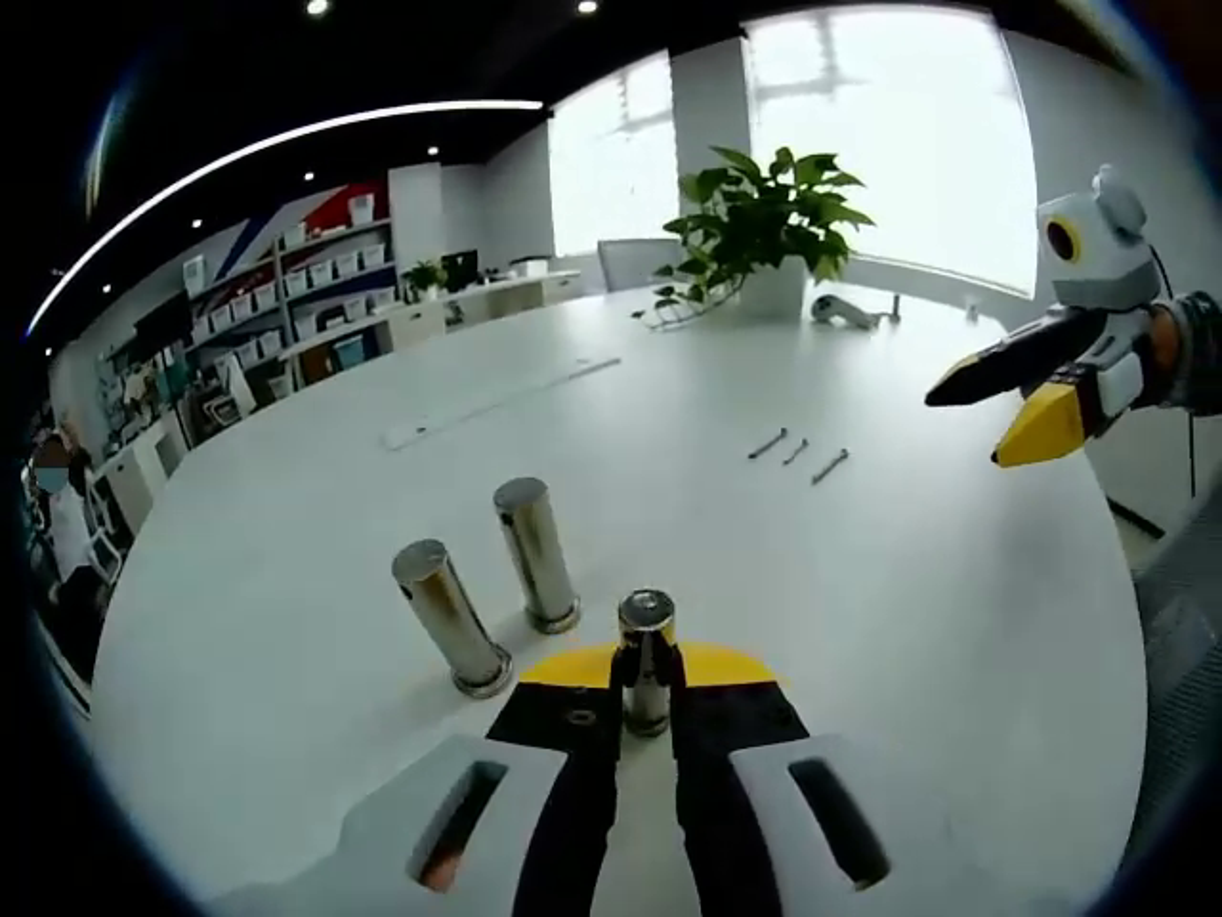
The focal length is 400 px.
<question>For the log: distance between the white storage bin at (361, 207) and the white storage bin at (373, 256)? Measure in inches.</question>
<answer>~28.3 inches</answer>
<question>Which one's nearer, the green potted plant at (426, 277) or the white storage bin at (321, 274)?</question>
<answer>The green potted plant</answer>
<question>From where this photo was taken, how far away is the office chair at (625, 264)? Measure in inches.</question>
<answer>~57.9 inches</answer>
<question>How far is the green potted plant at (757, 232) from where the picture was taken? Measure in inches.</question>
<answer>~24.2 inches</answer>
